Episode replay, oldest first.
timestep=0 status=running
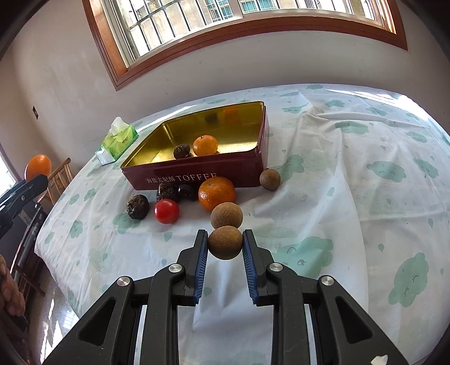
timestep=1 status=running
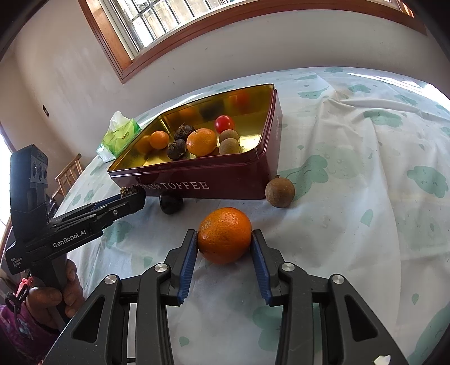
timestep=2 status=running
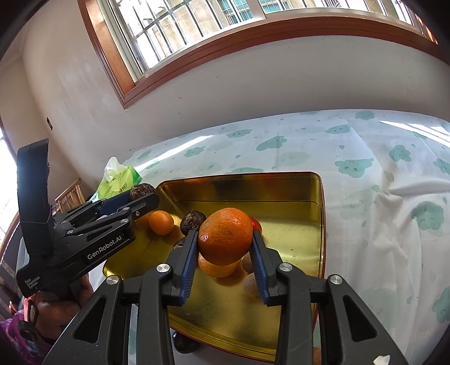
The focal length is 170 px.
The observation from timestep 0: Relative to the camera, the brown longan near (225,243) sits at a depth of 104 millimeters.
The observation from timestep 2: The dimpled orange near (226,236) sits 102 millimeters from the camera.
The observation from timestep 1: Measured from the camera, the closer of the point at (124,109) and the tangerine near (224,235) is the tangerine near (224,235).
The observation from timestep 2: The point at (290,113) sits 506 millimeters from the camera.
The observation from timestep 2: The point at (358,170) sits 199 millimeters from the camera.
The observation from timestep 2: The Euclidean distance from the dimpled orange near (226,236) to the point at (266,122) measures 400 millimeters.
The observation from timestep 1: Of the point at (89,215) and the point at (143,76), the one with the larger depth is the point at (143,76).
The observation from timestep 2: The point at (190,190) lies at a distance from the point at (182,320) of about 183 millimeters.
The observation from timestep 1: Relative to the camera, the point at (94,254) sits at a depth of 184 millimeters.
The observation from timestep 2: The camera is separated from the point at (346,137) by 264 millimeters.
